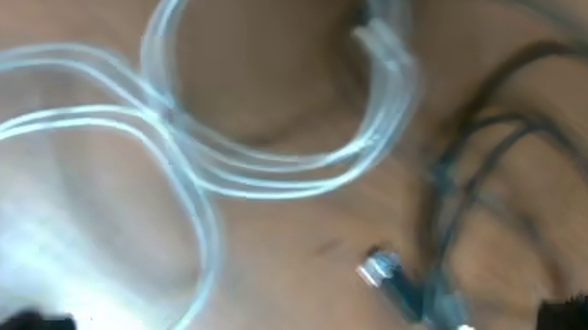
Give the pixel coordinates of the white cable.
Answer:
[379,47]

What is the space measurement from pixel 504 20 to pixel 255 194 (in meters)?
0.157

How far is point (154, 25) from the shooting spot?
23.1 cm

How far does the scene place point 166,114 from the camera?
234 millimetres

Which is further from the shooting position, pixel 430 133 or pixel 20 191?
pixel 430 133

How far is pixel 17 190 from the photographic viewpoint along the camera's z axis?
0.732 feet

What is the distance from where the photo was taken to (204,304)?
24.4 cm

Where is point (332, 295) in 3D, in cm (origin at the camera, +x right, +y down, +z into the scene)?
(1.9, 6.3, 25.7)

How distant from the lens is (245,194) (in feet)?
0.802

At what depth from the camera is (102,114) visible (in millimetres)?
229

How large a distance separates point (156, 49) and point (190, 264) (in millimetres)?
98

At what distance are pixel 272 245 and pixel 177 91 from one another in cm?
8.3

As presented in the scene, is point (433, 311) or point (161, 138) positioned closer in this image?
point (161, 138)

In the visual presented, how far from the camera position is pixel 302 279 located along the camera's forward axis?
253mm

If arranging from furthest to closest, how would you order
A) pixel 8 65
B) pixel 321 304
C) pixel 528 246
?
pixel 528 246 → pixel 321 304 → pixel 8 65

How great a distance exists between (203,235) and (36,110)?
8.9 centimetres

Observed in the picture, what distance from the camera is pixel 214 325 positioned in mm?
245

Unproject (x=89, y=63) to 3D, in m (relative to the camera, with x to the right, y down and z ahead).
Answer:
(-0.088, -0.044, 0.226)
